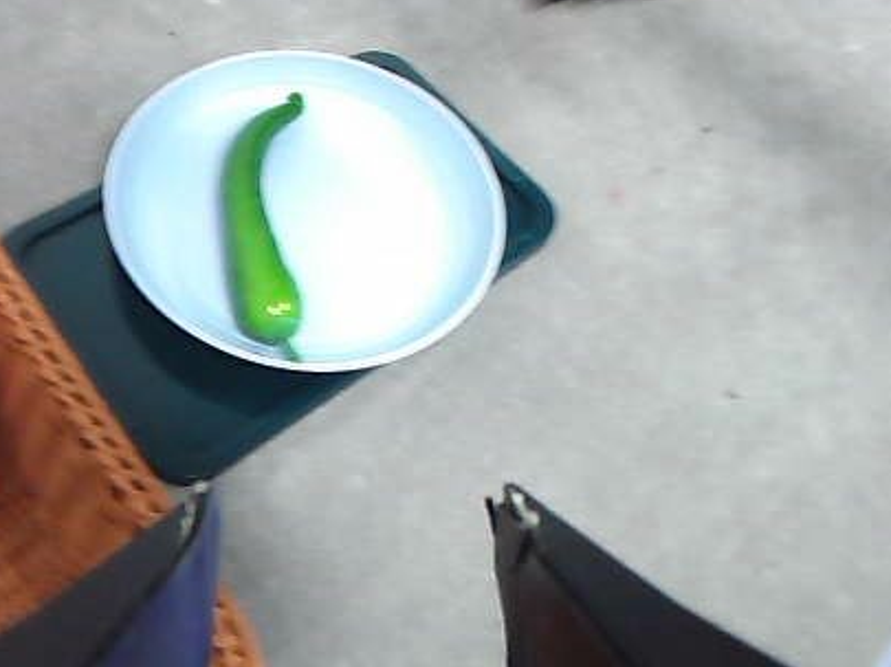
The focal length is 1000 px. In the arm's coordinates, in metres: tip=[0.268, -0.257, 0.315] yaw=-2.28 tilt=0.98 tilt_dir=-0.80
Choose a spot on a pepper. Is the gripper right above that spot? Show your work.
Pepper: pixel (254, 219)
Spot straight below the gripper: below the image
Error right in the image: about -0.018 m
Error up in the image: about 0.272 m
Image right, in the arm's axes = (cos(yaw), sin(yaw)) = (cos(-2.28), sin(-2.28)) = (-0.651, -0.759)
Image up, in the arm's axes = (-sin(yaw), cos(yaw)) = (0.759, -0.651)
Move = error right * image right + error up * image up = -0.018 * (-0.651, -0.759) + 0.272 * (0.759, -0.651) = (0.218, -0.163) m
Goal = tip + move = (0.268, -0.257) + (0.218, -0.163) = (0.486, -0.420) m
Distance to move = sqrt(0.218^2 + (-0.163)^2) = 0.272 m
Lined up (within 0.02 m)? 0.272 >= 0.02, so no
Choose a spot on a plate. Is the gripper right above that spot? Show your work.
Plate: pixel (423, 139)
Spot straight below the gripper: below the image
Error right in the image: about 0.072 m
Error up in the image: about 0.352 m
Image right, in the arm's axes = (cos(yaw), sin(yaw)) = (cos(-2.28), sin(-2.28)) = (-0.651, -0.759)
Image up, in the arm's axes = (-sin(yaw), cos(yaw)) = (0.759, -0.651)
Move = error right * image right + error up * image up = 0.072 * (-0.651, -0.759) + 0.352 * (0.759, -0.651) = (0.220, -0.284) m
Goal = tip + move = (0.268, -0.257) + (0.220, -0.284) = (0.488, -0.541) m
Distance to move = sqrt(0.220^2 + (-0.284)^2) = 0.359 m
Lined up (within 0.02 m)? 0.359 >= 0.02, so no
